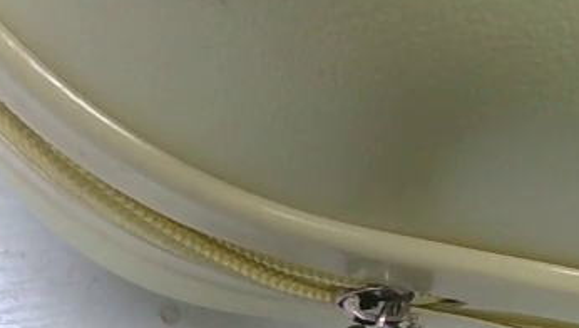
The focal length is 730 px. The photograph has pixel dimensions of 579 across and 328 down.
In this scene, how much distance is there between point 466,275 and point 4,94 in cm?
7.1

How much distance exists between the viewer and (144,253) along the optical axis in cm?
12.9

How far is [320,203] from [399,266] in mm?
16

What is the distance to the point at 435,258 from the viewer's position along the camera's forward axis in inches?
4.26

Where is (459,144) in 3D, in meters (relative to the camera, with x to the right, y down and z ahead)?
(0.023, -0.003, 0.095)

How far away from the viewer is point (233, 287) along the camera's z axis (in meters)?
0.132

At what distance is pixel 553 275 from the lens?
10.9 centimetres

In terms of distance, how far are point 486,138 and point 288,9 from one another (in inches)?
1.18

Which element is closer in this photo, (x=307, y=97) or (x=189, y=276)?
(x=307, y=97)

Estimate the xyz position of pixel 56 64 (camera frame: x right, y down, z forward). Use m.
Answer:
(-0.029, -0.012, 0.101)

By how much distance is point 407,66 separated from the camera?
88 mm

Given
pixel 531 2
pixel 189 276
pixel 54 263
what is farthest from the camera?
pixel 54 263

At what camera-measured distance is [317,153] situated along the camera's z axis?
10.0 cm

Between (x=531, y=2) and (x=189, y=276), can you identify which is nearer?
(x=531, y=2)

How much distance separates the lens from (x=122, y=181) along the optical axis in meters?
0.109

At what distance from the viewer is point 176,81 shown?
0.097 metres

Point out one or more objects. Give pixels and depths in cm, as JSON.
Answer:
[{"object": "luggage", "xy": [543, 49], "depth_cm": 8.3}]

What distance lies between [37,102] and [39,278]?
134 millimetres
